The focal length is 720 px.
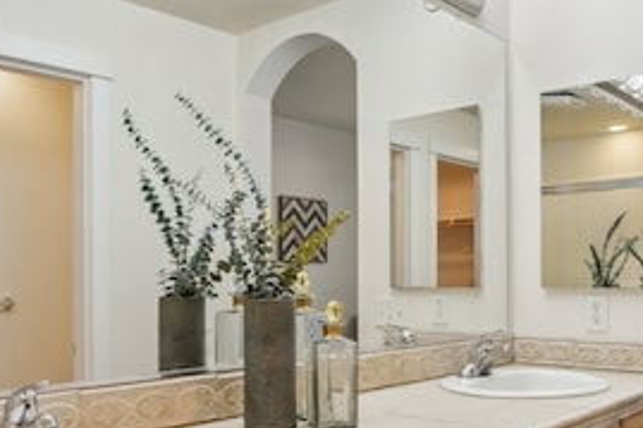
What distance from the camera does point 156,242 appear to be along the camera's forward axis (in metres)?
1.50

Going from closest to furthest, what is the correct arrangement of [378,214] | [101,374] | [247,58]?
[101,374], [247,58], [378,214]

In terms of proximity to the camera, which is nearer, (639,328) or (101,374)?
(101,374)

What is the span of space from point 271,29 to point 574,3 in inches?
45.4

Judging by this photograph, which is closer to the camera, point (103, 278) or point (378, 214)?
point (103, 278)

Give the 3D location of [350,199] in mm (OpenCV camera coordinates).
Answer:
(85, -35, 2061)

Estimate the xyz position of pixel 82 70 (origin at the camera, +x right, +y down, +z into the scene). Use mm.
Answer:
(-453, -268, 1411)

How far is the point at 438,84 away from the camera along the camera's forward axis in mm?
2362

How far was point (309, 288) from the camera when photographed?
5.70 feet

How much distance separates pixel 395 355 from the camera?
204 cm

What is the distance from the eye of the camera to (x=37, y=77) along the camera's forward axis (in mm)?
1342

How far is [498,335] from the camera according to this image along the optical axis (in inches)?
94.1

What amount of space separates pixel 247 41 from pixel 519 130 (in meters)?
1.16

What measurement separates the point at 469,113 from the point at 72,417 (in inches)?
65.9

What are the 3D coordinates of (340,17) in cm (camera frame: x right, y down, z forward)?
(6, -53, 202)

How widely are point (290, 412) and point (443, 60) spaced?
4.55 ft

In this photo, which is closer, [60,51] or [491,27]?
[60,51]

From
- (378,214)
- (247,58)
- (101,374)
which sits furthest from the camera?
(378,214)

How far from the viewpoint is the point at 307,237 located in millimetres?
1844

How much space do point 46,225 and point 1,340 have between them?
22cm

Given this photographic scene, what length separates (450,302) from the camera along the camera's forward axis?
232 cm

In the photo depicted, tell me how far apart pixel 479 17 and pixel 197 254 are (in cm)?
138

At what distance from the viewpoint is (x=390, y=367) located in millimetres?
2020
